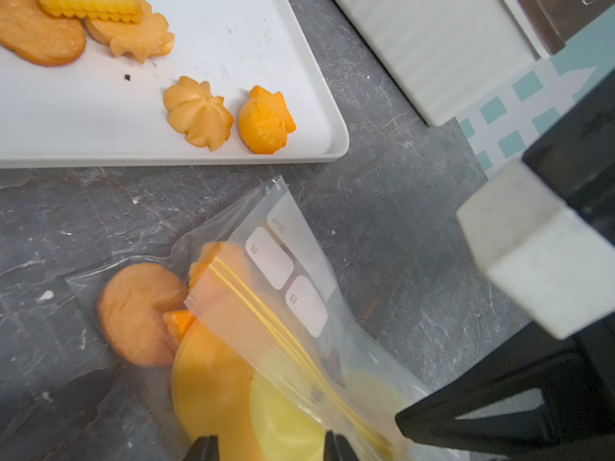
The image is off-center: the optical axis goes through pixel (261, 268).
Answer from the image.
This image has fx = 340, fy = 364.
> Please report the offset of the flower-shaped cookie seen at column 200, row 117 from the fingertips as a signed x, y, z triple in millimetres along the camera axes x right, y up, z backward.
-38, 129, -98
